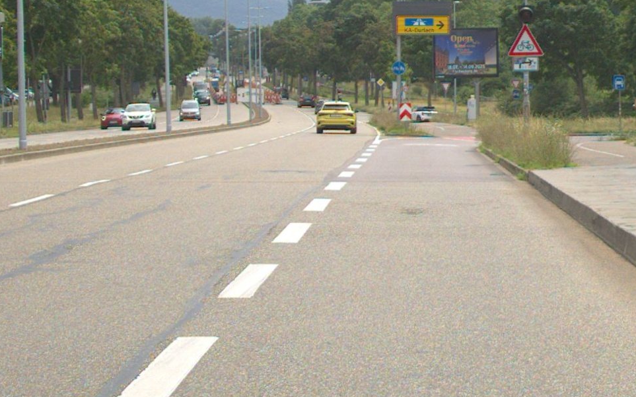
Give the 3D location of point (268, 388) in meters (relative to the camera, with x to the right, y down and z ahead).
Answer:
(-0.25, 0.97, 11.69)

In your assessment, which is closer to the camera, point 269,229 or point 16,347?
point 16,347

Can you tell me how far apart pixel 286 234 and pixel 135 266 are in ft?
14.0

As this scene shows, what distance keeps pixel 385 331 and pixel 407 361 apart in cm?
146

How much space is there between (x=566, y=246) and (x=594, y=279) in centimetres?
368

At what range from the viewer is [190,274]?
60.6 feet

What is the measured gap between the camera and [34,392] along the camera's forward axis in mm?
11503

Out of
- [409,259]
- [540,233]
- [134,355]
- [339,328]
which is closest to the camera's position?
[134,355]

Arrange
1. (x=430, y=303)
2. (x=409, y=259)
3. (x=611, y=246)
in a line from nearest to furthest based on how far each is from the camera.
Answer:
(x=430, y=303)
(x=409, y=259)
(x=611, y=246)

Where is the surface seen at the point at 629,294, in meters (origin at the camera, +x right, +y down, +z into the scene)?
(2.32, 0.72, 16.83)

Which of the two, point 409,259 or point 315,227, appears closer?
point 409,259

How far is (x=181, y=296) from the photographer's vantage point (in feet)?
54.4

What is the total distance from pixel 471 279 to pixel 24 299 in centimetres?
387

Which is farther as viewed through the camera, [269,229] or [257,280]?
[269,229]

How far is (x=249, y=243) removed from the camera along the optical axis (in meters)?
21.9

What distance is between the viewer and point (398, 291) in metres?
17.1

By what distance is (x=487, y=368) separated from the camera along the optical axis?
1257cm

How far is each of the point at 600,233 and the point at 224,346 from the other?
10618mm

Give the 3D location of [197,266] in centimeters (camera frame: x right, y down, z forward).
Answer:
(-102, 57, 1923)

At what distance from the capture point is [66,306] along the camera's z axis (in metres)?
15.7

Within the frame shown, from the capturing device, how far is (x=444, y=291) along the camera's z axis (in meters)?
17.2

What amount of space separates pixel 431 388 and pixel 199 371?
1.33m

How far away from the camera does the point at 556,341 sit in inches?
545
